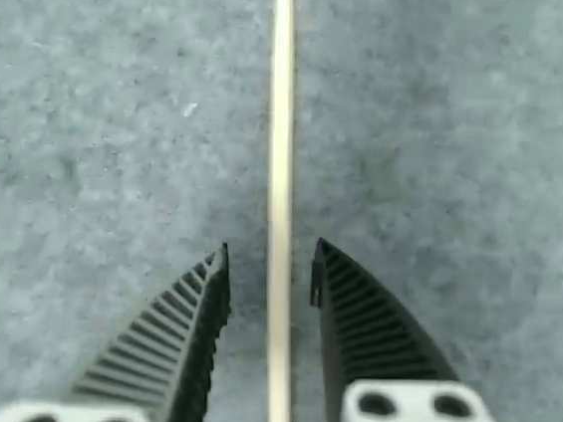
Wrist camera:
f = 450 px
> Estimate the real-world distance between the spot at (182,162) and the spot at (542,372). Say it as you would aloud.
Five inches
> need distance the single chopstick at (282,116) to the spot at (70,366)
Say it as you would aloud.
Four inches
> Which is farther out, the spot at (560,7) or the spot at (70,366)?
The spot at (560,7)
> What's the z-distance of the single chopstick at (282,116) from the camera? Say it as you would aloud.
Six inches
> Estimate the camera's range to the spot at (282,106). Say it as you would aloud.
Six inches
> Check whether the distance from the camera to the spot at (70,38) exceeds 3 inches. (yes/no)
Yes
> In this picture, how far from the camera is the spot at (349,58)? Say it as you would aloud.
Six inches
> How far does the camera sit from the spot at (542,372)? Say it as you would aloud.
Six inches
